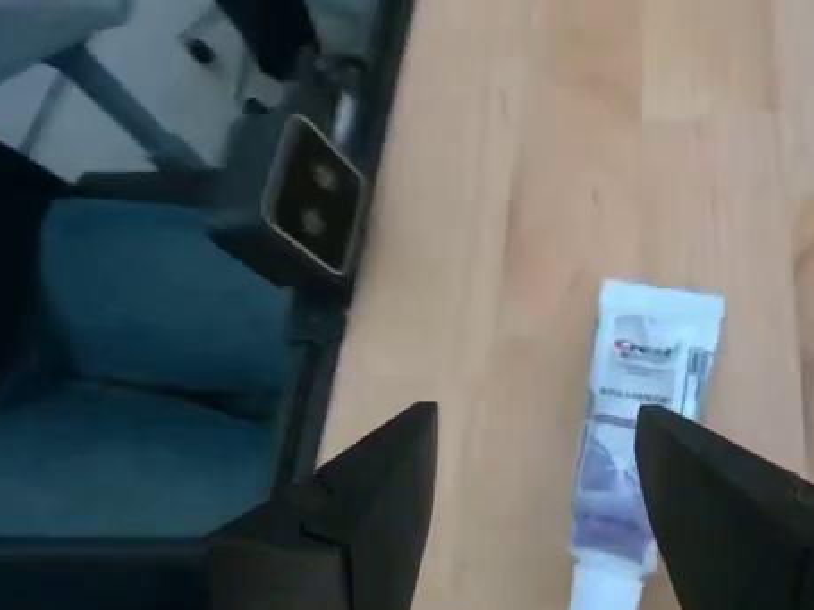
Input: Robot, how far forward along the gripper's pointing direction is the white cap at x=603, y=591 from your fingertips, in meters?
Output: ~0.012 metres.
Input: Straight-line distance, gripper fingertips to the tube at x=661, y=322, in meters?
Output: ~0.077 metres.
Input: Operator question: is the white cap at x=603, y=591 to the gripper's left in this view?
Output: No.
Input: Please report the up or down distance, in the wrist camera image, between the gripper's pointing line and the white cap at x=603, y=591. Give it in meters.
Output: 0.054 metres down.
